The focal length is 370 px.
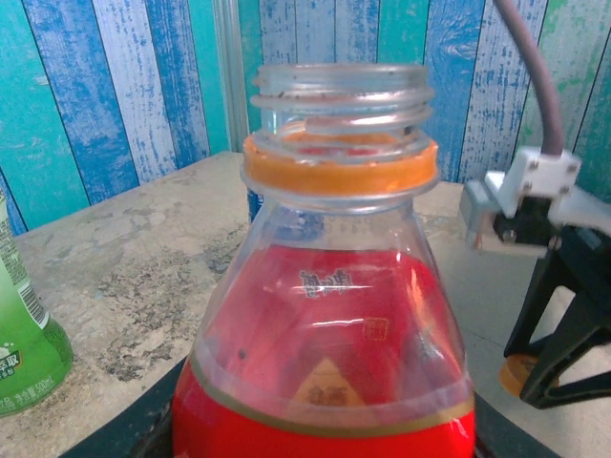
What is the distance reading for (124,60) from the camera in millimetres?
590

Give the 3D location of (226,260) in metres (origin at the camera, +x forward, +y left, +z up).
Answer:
(0.416, 0.090, -0.035)

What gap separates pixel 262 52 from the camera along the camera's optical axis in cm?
75.5

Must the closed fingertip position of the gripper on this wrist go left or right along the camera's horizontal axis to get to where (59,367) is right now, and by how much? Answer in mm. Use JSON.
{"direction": "left", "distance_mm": 177}

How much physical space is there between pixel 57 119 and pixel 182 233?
0.824ft

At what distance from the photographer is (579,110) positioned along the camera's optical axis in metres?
0.548

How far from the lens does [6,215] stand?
8.80 inches

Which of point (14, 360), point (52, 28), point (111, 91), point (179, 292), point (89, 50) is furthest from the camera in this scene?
point (111, 91)

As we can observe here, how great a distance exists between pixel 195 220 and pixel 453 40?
48.7cm

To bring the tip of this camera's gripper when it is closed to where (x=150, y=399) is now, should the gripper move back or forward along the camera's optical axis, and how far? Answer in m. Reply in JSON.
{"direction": "back", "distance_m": 0.030}

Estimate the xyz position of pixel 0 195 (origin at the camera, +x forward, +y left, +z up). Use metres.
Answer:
(0.221, 0.184, 0.021)

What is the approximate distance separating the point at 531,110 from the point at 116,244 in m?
0.629

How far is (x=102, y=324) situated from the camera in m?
0.326

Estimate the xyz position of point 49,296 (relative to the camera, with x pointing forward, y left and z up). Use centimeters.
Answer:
(36.5, 25.5, -6.6)

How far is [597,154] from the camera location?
1.840 ft

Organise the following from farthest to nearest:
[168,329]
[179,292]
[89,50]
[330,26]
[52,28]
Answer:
[330,26] > [89,50] > [52,28] > [179,292] > [168,329]

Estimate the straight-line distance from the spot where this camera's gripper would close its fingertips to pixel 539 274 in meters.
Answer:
0.184

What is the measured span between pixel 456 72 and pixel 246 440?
67.4 cm

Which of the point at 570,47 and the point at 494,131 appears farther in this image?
the point at 494,131

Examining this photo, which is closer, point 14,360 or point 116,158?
point 14,360

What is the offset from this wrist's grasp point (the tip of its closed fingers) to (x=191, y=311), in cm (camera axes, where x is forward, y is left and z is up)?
(24.4, 10.6, -4.2)

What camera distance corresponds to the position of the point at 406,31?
61.2 centimetres

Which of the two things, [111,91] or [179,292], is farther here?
[111,91]

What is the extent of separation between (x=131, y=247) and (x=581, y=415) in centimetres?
45.3

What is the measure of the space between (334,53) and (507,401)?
2.048ft

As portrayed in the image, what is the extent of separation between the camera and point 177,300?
1.169 feet

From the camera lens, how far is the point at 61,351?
263 millimetres
